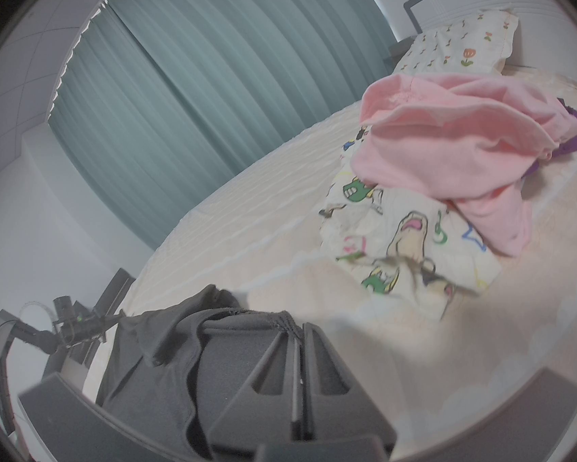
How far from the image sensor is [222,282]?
24.8cm

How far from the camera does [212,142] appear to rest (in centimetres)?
129.0

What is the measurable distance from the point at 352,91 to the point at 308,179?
4.059 feet

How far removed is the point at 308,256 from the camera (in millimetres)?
184

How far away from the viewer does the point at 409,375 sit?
0.217ft

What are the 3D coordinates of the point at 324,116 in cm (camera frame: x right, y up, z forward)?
(26.0, 85.0, 115.9)

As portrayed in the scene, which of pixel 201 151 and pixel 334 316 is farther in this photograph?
pixel 201 151

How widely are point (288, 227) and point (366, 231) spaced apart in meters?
0.143

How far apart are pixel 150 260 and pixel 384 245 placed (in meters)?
1.162

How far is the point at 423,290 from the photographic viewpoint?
80 millimetres

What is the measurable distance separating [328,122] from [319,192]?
0.628 meters

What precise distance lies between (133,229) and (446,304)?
2.803 m

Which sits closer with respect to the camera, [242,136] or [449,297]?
[449,297]

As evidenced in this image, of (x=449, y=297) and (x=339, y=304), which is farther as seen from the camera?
(x=339, y=304)

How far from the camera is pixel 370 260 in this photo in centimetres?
12.5

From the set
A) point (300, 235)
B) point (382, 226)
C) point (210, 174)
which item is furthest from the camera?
point (210, 174)

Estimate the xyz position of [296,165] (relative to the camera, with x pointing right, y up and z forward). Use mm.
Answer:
(21, 178, 465)

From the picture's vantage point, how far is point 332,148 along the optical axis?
0.399 m

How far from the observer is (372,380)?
7.5cm

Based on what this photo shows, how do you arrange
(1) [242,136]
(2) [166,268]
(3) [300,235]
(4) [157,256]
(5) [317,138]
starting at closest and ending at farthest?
(3) [300,235] < (2) [166,268] < (5) [317,138] < (4) [157,256] < (1) [242,136]

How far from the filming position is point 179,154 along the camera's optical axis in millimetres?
1337

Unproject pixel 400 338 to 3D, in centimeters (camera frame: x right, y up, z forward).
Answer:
(6.7, -6.5, 8.4)

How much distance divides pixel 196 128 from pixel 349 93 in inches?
47.40
